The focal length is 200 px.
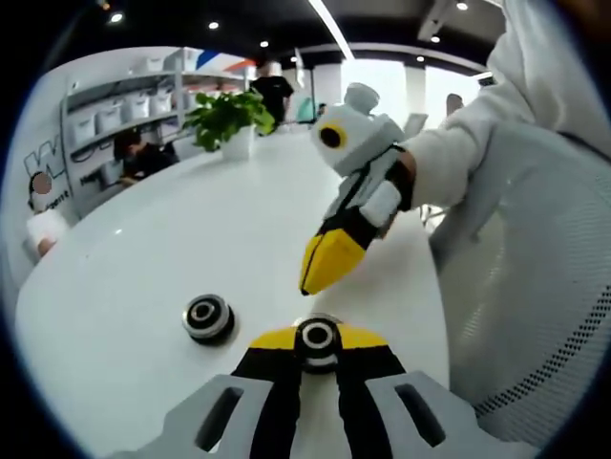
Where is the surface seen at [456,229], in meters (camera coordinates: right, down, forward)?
(0.172, -0.005, 0.197)

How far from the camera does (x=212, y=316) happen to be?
128 millimetres

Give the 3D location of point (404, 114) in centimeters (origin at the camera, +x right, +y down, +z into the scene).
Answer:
(218.7, -284.4, 384.9)

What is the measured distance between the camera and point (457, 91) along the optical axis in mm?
2949

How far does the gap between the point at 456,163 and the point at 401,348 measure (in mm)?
191

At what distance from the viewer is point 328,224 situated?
0.172 m

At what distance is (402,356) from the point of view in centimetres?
11.5

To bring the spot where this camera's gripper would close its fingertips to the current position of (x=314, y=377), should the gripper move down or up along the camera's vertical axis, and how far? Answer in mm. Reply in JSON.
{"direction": "down", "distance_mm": 35}

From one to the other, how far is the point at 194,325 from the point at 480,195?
30.6cm

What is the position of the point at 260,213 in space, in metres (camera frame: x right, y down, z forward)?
(-0.081, -0.032, 0.308)

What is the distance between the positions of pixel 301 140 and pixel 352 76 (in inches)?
170.87

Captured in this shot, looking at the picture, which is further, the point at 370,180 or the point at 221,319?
the point at 370,180

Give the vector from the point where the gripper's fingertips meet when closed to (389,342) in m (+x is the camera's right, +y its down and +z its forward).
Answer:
(0.054, 0.021, 0.010)

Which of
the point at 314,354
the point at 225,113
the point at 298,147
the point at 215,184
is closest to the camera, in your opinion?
the point at 314,354

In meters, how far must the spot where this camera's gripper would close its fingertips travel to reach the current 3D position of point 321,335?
0.008

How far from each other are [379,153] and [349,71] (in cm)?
531.0

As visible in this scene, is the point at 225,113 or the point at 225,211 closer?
the point at 225,211

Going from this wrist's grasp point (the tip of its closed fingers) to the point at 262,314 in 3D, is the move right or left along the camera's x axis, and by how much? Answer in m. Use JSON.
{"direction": "left", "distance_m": 0.045}

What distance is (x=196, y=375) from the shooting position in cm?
10.3

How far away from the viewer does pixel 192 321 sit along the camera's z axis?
0.405 ft

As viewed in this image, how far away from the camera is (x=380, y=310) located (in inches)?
6.00

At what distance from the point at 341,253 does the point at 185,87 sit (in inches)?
131.02

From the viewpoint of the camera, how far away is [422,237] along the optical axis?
234 millimetres

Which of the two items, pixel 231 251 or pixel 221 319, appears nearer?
pixel 221 319

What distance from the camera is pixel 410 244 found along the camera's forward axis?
0.736 ft

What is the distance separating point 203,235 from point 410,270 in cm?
26.9

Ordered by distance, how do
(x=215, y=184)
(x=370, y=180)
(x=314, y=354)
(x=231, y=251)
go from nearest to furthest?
(x=314, y=354) < (x=370, y=180) < (x=231, y=251) < (x=215, y=184)
